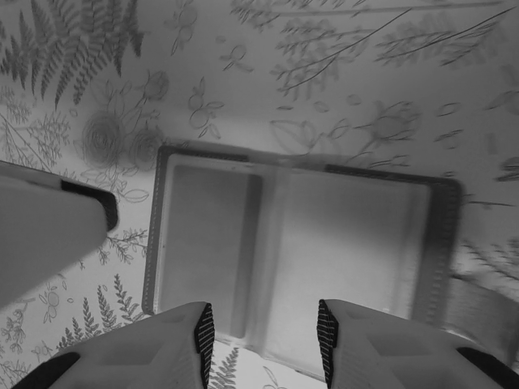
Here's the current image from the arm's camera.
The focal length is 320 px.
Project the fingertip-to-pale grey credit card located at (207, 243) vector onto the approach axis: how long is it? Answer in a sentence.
The forward distance from the fingertips along the gripper's pointing direction to the pale grey credit card located at (207, 243) is 7.1 cm.
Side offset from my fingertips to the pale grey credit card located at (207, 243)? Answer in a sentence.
For the fingers to line up with the pale grey credit card located at (207, 243), the hand should shift 2.9 cm left.
